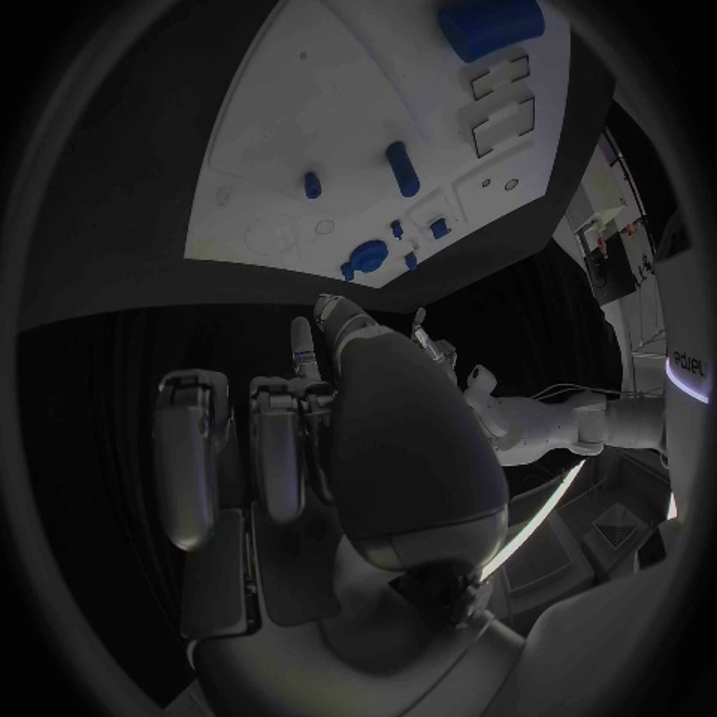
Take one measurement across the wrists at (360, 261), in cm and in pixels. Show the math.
True span ~ 7.6 cm
Edge pixels: (343, 270), (387, 248)
Span in pixels = sqrt((387 - 343)**2 + (270 - 248)**2) = 49 px
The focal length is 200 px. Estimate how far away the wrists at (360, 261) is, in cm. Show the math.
Distance from the camera = focal length * true span / span in pixels = 200 * 7.6 / 49 = 31.0 cm
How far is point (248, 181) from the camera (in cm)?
11.7
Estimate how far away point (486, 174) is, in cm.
17.0
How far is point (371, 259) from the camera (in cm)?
29.4
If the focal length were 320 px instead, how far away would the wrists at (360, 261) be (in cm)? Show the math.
Distance from the camera = focal length * true span / span in pixels = 320 * 7.6 / 49 = 49.6 cm
